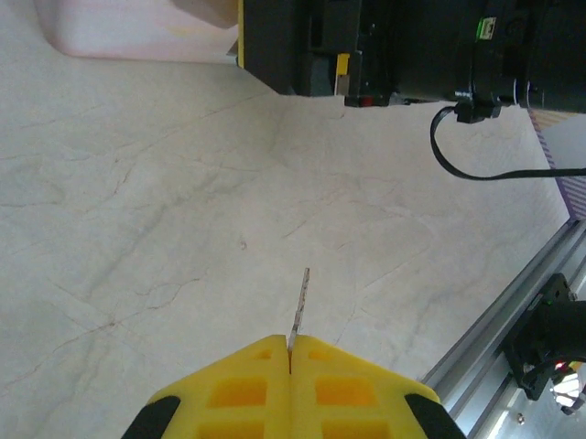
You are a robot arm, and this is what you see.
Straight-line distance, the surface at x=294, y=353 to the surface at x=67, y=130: 18.1 cm.
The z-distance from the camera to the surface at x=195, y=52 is 23.1 cm.
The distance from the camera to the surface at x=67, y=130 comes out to 19.1 cm.
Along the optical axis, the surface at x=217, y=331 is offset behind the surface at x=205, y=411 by 15.1 cm.
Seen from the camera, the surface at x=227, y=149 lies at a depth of 24.5 cm.
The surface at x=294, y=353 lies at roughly 8.0 cm from the camera.
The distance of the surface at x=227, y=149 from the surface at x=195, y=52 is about 6.5 cm.
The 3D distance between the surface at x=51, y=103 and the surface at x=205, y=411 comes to 19.6 cm.
